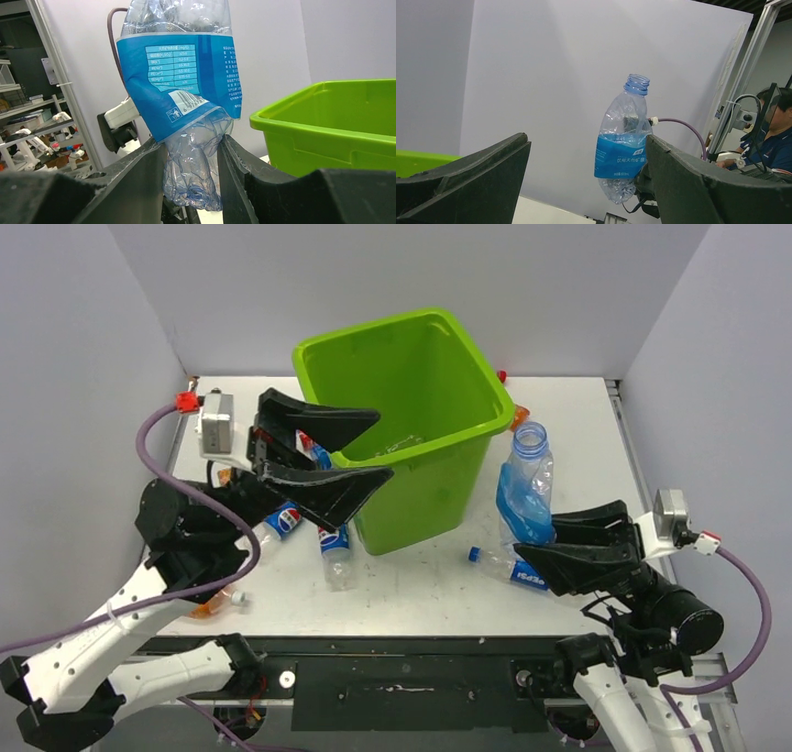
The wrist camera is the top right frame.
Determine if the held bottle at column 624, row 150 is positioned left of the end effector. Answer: no
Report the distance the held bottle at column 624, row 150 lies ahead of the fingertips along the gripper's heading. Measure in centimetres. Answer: Still 5.9 cm.
